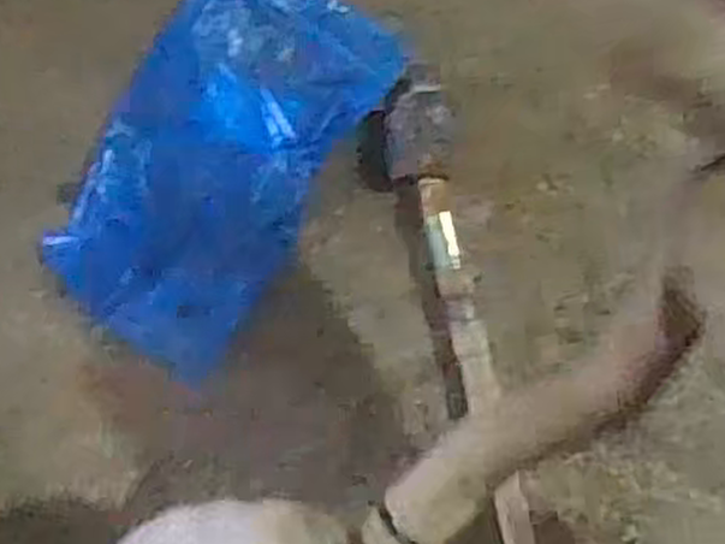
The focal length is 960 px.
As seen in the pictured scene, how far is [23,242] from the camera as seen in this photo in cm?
45.6

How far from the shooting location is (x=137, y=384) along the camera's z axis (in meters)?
0.459

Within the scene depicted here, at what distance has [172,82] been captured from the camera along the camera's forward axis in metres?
0.452

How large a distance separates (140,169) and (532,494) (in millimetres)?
242

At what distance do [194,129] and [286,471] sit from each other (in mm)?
170

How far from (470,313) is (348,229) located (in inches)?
2.77

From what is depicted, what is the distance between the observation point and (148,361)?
0.459 metres

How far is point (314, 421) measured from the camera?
0.466m

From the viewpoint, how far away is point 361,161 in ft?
1.543

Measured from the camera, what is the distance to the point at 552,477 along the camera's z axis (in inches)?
18.66

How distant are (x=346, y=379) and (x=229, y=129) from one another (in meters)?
0.134

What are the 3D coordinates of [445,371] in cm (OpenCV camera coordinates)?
(3.8, 4.7, 46.8)

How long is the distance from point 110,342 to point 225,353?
57 millimetres

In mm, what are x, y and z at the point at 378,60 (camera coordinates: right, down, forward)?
(7, -102, 464)

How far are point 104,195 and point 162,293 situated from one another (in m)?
0.055

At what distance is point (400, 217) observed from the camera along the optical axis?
47.1 centimetres

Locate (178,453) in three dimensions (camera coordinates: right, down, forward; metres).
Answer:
(-0.089, 0.088, 0.459)

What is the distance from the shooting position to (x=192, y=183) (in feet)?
1.504
